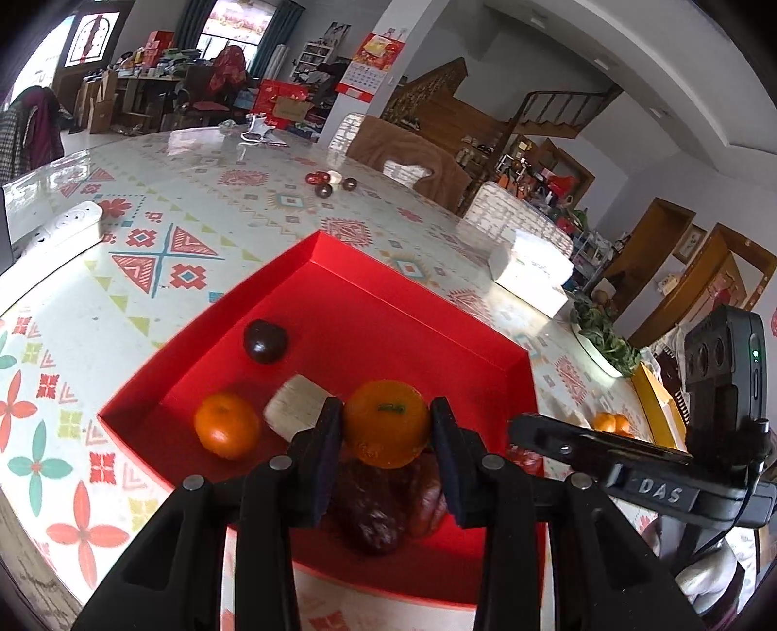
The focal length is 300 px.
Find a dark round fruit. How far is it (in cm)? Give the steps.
Position in the image: (265, 341)
Edges: (258, 363), (271, 322)
Size in pixels = sqrt((271 - 258)^2 + (363 - 322)^2) = 43 px
True size ≈ 2.5 cm
Distance from the camera = focal length * true size / size in pixels = 300 * 2.5 / 43 = 17.4 cm
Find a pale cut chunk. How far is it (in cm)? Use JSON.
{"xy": [296, 406], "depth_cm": 13.3}
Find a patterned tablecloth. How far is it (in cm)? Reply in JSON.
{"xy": [160, 233], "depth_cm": 20.9}
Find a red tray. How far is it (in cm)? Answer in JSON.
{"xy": [369, 311], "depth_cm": 26.0}
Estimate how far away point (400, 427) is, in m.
0.10
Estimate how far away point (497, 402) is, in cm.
25.0
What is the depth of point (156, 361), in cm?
10.9
